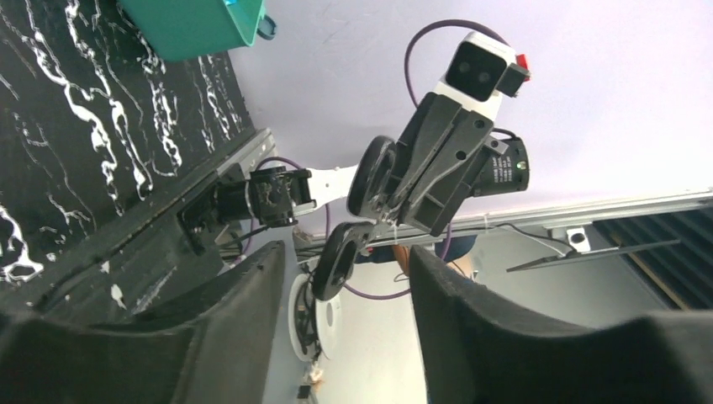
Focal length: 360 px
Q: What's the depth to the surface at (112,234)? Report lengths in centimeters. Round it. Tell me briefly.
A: In camera coordinates, the surface at (112,234) has a depth of 37 cm.
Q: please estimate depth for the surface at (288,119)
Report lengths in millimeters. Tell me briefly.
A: The camera sees the surface at (288,119) at a depth of 784 mm.
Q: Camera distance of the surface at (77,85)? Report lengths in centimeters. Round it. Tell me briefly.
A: The camera sees the surface at (77,85) at a depth of 35 cm.
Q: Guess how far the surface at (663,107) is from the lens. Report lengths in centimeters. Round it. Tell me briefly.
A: The distance between the lens and the surface at (663,107) is 69 cm.
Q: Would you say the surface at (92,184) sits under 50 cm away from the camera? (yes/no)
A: yes
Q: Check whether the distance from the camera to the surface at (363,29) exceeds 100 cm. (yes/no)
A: no
